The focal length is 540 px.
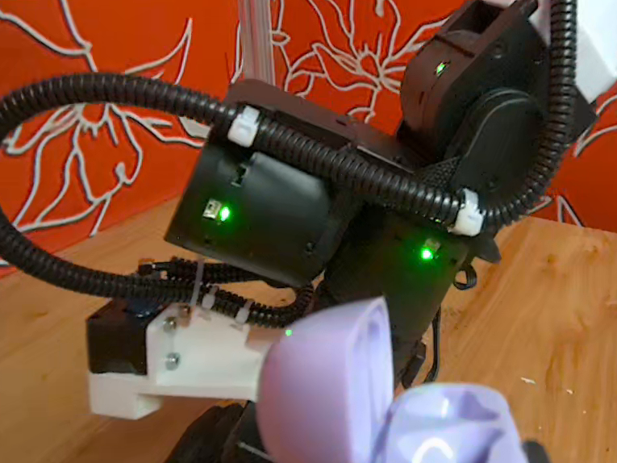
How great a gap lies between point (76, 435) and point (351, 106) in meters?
0.569

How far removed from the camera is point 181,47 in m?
0.814

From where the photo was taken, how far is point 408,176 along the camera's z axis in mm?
211

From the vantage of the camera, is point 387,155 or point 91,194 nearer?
point 387,155

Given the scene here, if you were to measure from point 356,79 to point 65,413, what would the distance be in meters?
0.563

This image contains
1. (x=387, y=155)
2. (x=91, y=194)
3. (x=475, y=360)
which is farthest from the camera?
(x=91, y=194)

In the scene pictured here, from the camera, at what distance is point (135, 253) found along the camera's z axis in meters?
0.679

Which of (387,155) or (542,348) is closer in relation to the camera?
(387,155)

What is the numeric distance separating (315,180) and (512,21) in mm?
96

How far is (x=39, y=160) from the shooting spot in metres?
0.698

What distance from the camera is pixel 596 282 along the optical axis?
52.7cm

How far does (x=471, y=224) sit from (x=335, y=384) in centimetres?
14.3

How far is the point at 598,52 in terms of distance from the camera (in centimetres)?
19.7

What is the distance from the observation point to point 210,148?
21.4 centimetres

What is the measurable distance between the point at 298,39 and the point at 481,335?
0.575 meters

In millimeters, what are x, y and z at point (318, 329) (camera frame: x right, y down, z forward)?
(2, 13, 83)

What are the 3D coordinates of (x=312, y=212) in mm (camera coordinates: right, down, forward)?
(4, -8, 217)

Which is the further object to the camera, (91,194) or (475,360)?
(91,194)

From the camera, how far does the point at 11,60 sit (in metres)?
0.650

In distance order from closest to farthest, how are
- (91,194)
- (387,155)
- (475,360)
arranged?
1. (387,155)
2. (475,360)
3. (91,194)

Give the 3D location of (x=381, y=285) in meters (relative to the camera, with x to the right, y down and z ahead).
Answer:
(0.033, 0.021, 0.236)

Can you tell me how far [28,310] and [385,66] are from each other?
0.515 meters

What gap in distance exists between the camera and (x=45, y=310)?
1.960ft
